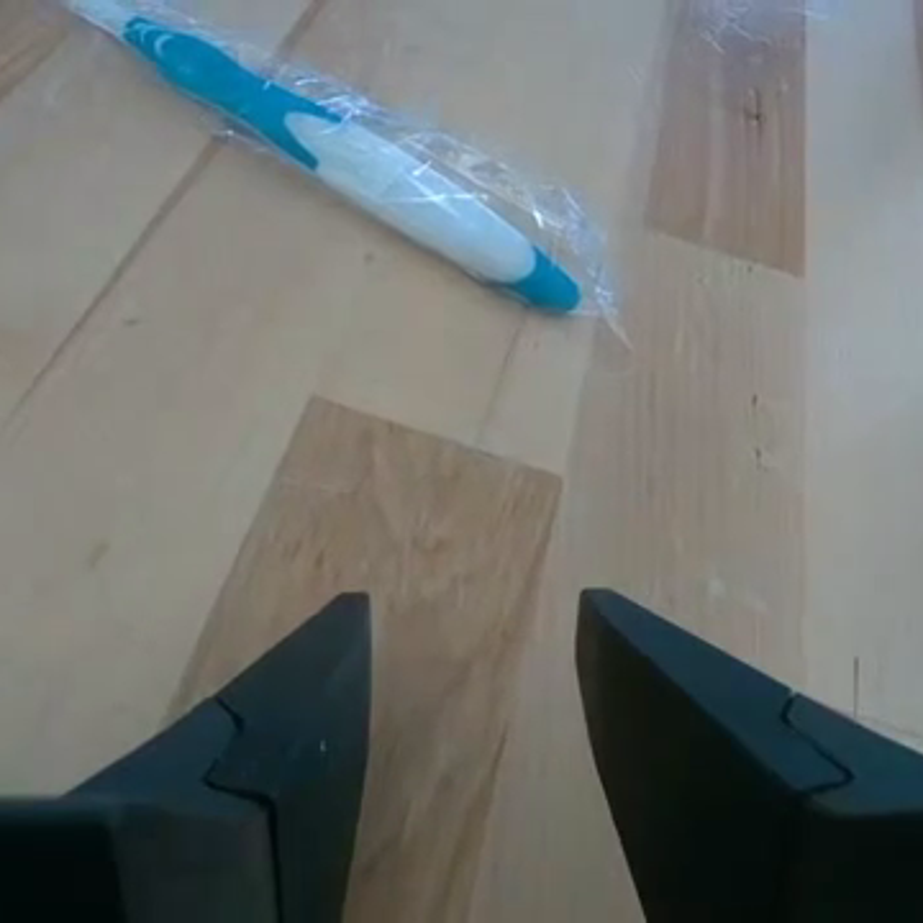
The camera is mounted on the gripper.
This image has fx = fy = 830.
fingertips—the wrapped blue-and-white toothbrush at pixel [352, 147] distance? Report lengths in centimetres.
10.8 cm
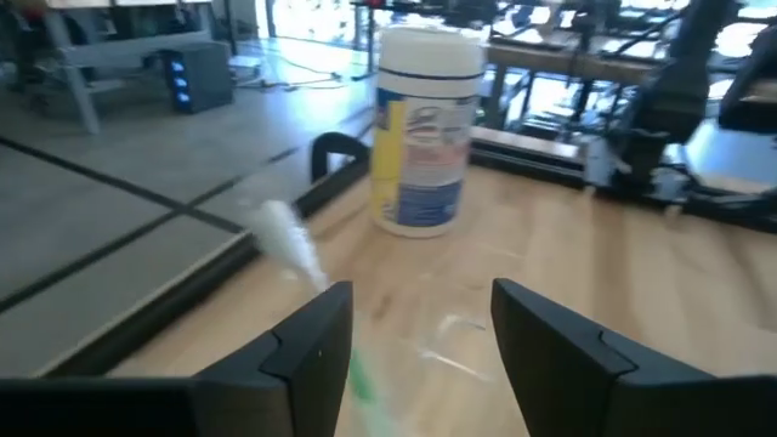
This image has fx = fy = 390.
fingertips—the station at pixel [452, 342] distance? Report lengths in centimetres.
23.8 cm
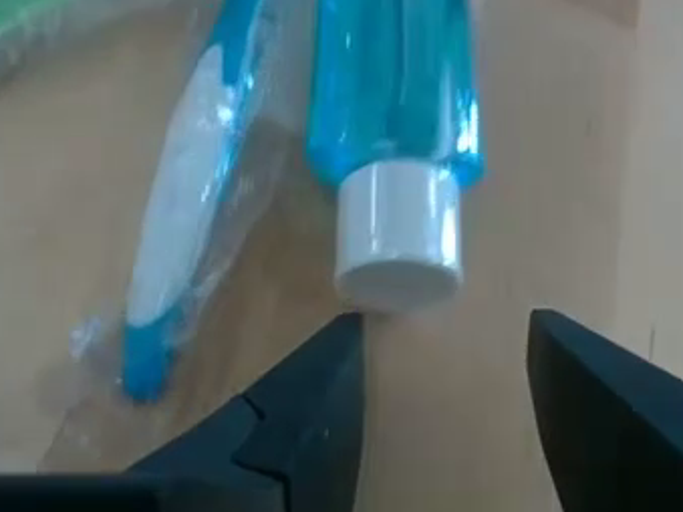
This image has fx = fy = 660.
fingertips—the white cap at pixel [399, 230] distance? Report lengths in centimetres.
1.9 cm
